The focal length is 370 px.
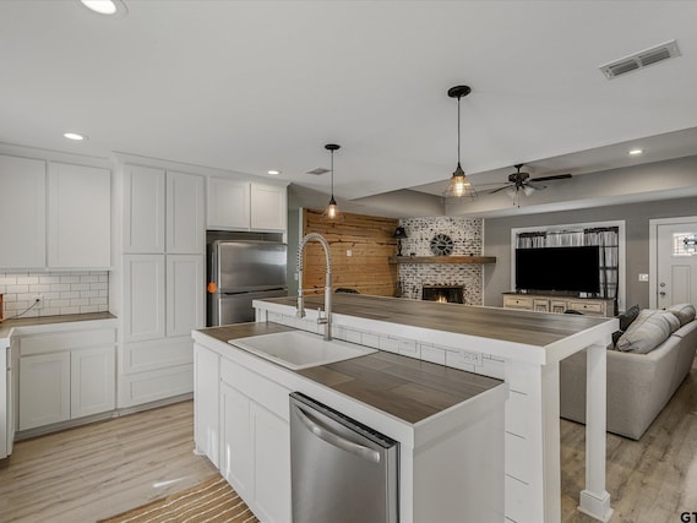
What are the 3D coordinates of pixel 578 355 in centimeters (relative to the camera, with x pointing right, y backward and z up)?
(193, -310, -79)

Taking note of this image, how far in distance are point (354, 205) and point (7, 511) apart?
5205 millimetres

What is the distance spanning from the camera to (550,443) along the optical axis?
1.51 m

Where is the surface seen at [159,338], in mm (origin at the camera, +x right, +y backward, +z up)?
(-1867, -3651, -764)

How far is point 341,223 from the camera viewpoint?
6894 mm

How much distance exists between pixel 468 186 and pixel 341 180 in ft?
7.59

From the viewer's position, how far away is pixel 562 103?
7.96 ft

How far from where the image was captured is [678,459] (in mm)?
2630

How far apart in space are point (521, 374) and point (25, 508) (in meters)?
2.88

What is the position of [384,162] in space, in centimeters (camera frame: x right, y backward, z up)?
(37, -382, 103)

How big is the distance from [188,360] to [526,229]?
6.36 meters

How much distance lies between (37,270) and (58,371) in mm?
909

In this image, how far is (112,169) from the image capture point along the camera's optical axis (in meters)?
3.61

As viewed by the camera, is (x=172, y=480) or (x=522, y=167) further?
(x=522, y=167)

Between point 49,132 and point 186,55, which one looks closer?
point 186,55

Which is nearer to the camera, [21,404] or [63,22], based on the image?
[63,22]

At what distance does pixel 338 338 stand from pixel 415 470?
1.27m

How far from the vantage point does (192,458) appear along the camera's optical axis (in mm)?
2715

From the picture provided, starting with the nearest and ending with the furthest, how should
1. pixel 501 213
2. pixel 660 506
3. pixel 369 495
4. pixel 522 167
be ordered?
pixel 369 495 → pixel 660 506 → pixel 522 167 → pixel 501 213

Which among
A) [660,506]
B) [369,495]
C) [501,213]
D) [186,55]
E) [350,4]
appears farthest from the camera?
[501,213]

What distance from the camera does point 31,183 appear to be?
3.20m

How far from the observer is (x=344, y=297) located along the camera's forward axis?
3392 mm

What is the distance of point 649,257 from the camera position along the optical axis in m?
5.85
